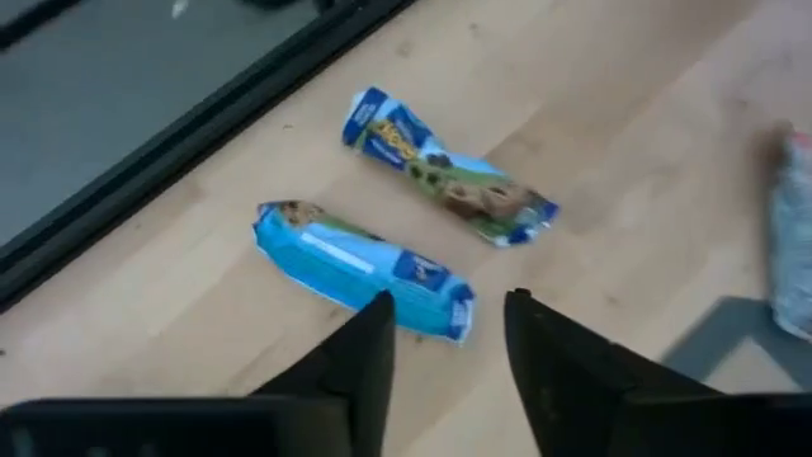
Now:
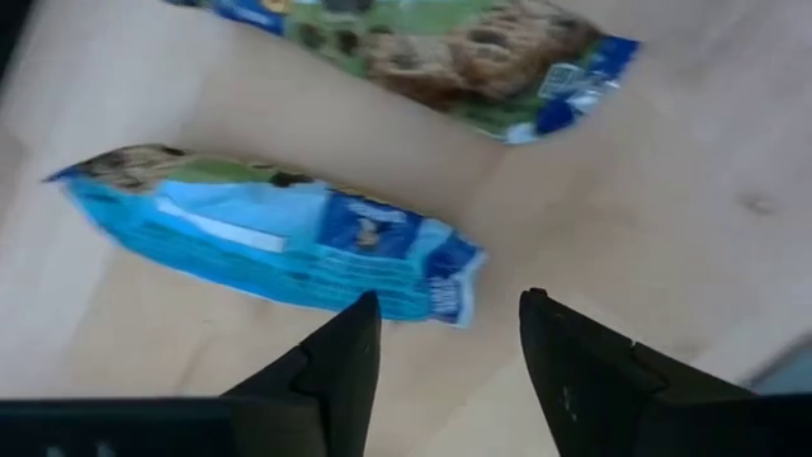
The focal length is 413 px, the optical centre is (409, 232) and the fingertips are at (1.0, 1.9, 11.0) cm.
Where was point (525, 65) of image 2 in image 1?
[513, 205]
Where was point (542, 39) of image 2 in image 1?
[520, 196]
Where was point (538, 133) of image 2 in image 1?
[510, 243]
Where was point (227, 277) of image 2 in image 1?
[327, 287]
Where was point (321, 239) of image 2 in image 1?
[394, 272]
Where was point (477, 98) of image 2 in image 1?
[488, 217]
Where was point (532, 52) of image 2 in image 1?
[516, 201]
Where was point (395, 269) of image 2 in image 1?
[431, 296]
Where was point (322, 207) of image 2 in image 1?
[398, 255]
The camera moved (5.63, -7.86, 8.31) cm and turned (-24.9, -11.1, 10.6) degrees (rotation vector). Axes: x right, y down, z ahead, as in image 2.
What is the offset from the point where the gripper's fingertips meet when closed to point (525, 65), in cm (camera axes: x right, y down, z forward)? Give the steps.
Match in image 1: (513, 205)
Lens distortion: small
Without the rotation = (513, 205) rotated by (24.9, 11.1, -10.6) degrees = (601, -37)
Disparity in y = -37 - 65 = -102 px
Pixels from centre = -37 - 232 = -269 px
Depth = (focal length * move down - pixels from centre * move ahead) / disparity = (413 * (-7.86) - (-269) * 8.31) / (-102) = (-3246.18 - (-2235.39)) / (-102) = -1010.79 / (-102) = 9.9 cm
Right of the camera = (x - centre x) * depth / focal length = (525 - 409) * 9.9 / 413 = 2.8 cm
Down from the camera = (y - centre y) * depth / focal length = (65 - 232) * 9.9 / 413 = -4.0 cm
From the fingertips = (right, down, depth) - fingertips = (2.8, -4.0, 9.9) - (1.0, 1.9, 11.0) = (1.8, -5.9, -1.1) cm
Would the fingertips close on that exact spot? no
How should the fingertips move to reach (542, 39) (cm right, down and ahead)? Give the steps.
Match in image 1: (520, 196)
Lens distortion: small
Without the rotation = (520, 196) rotated by (24.9, 11.1, -10.6) degrees = (610, -53)
Disparity in y = -53 - 39 = -92 px
Pixels from centre = -53 - 232 = -285 px
Depth = (focal length * move down - pixels from centre * move ahead) / disparity = (413 * (-7.86) - (-285) * 8.31) / (-92) = (-3246.18 - (-2368.35)) / (-92) = -877.83 / (-92) = 9.5 cm
Right of the camera = (x - centre x) * depth / focal length = (542 - 409) * 9.5 / 413 = 3.1 cm
Down from the camera = (y - centre y) * depth / focal length = (39 - 232) * 9.5 / 413 = -4.4 cm
From the fingertips = (right, down, depth) - fingertips = (3.1, -4.4, 9.5) - (1.0, 1.9, 11.0) = (2.1, -6.3, -1.5) cm
Would the fingertips close on that exact spot? no
